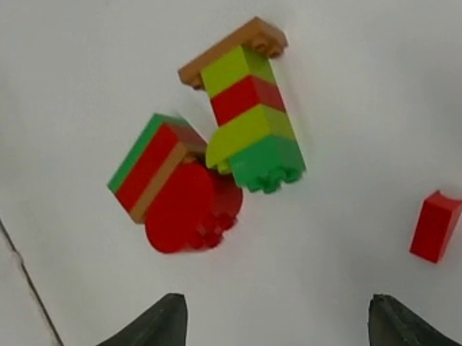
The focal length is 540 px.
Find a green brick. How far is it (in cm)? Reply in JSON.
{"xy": [241, 63], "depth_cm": 30.8}
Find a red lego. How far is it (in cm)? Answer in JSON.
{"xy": [441, 212], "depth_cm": 26.5}
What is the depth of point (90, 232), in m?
0.415
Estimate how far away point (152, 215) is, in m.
0.343
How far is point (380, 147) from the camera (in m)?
0.299
